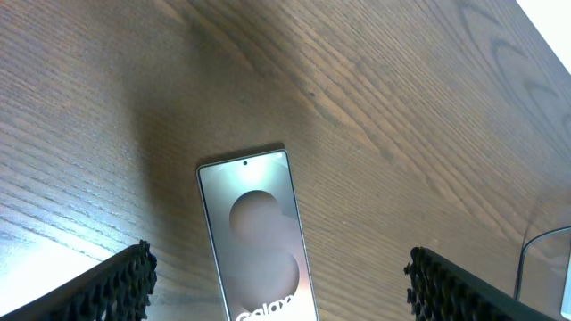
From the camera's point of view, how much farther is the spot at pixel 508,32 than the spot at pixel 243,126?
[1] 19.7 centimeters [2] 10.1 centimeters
[1]

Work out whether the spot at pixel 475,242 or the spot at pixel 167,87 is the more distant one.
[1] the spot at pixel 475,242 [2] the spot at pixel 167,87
[1]

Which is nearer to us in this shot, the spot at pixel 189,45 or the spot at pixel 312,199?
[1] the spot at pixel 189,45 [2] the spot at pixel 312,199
[1]

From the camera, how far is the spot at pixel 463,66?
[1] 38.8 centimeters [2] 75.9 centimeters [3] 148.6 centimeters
[1]

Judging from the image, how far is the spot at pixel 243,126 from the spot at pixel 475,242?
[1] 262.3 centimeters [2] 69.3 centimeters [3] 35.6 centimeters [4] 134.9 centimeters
[3]

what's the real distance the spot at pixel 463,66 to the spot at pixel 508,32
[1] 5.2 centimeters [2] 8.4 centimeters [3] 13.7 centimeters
[3]

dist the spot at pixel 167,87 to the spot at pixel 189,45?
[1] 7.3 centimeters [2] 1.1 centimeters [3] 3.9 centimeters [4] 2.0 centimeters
[3]

